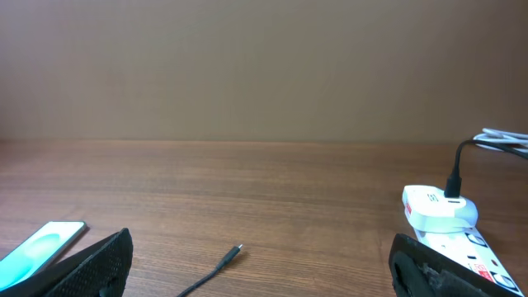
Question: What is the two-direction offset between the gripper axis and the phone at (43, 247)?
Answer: left: 29.8 centimetres, down: 20.1 centimetres

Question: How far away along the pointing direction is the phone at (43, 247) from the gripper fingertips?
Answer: approx. 19.8 centimetres

